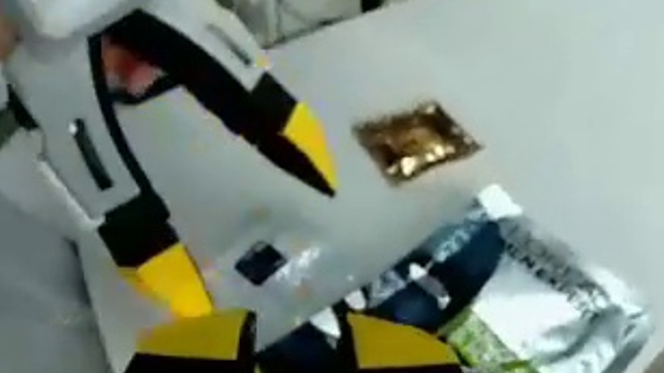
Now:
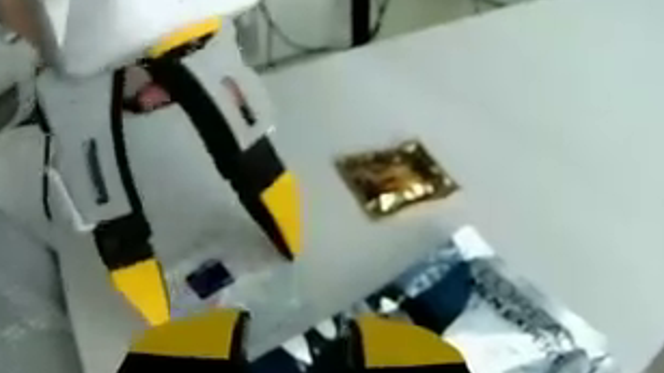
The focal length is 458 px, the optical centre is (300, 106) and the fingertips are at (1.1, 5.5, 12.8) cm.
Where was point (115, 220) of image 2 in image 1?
[124, 206]
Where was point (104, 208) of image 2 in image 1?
[109, 193]
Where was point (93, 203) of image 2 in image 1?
[96, 190]
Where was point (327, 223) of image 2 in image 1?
[349, 190]
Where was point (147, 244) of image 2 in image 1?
[167, 226]
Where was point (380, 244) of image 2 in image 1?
[405, 209]
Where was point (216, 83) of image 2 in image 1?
[202, 31]
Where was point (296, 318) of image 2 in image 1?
[326, 287]
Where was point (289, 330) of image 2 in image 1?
[319, 302]
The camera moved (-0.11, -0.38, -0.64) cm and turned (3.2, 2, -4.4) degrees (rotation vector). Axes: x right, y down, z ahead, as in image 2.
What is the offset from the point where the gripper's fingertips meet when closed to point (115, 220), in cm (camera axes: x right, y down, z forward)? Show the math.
Match in image 1: (124, 206)
Lens distortion: too large to triangulate
Estimated depth ≈ 17.4 cm
Right of the camera ≈ -7.7 cm
Down from the camera ≈ 4.7 cm
Offset = (right, down, depth) - fingertips = (-7.7, 4.7, 17.4) - (1.1, 5.5, 12.8) = (-8.8, -0.8, 4.6) cm
Would closing now pinch that exact spot? no
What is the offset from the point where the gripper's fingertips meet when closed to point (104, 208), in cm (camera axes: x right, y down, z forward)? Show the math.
Match in image 1: (109, 193)
Lens distortion: too large to triangulate
Estimated depth ≈ 17.2 cm
Right of the camera ≈ -8.0 cm
Down from the camera ≈ 4.2 cm
Offset = (right, down, depth) - fingertips = (-8.0, 4.2, 17.2) - (1.1, 5.5, 12.8) = (-9.1, -1.3, 4.4) cm
Would closing now pinch that exact spot? no
